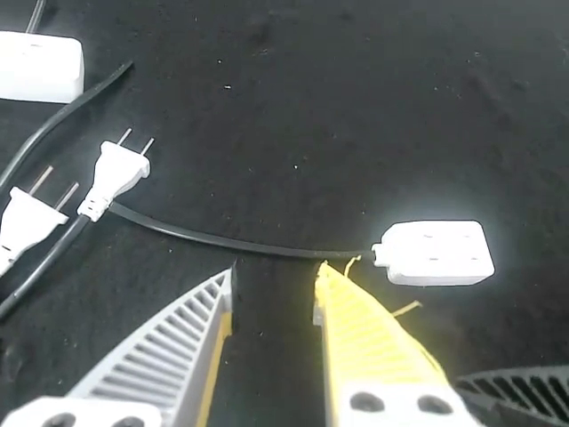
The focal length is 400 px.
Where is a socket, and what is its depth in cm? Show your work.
Position in the image: (436, 253)
Opposite edges: (373, 253), (490, 253)
Span in the image = 490 − 373 = 117 px
True span ≈ 5.8 cm
Distance from the camera = focal length × true span / span in the image = 400 × 5.8 / 117 = 19.8 cm
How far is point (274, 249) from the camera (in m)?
0.208
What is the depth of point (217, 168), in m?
0.224
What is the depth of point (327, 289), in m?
0.116
